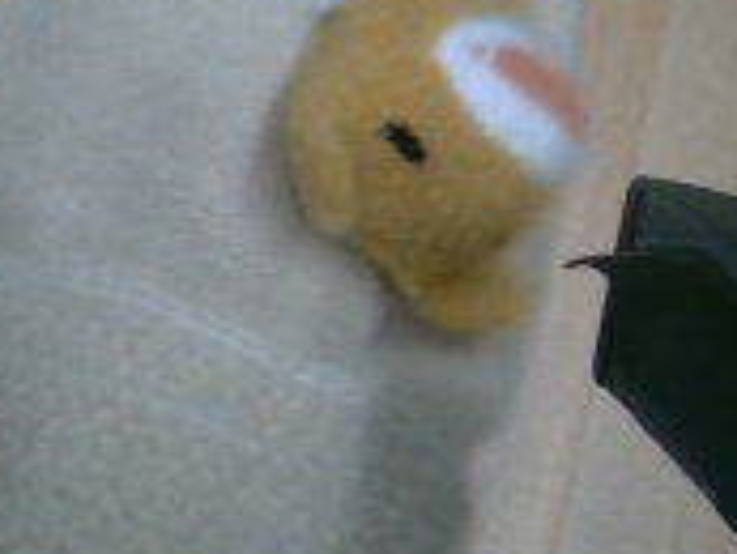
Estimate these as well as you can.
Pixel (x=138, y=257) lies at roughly 0.105 m from the camera.
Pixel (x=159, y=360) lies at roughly 0.102 m from the camera.
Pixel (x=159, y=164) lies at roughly 0.109 m from the camera.
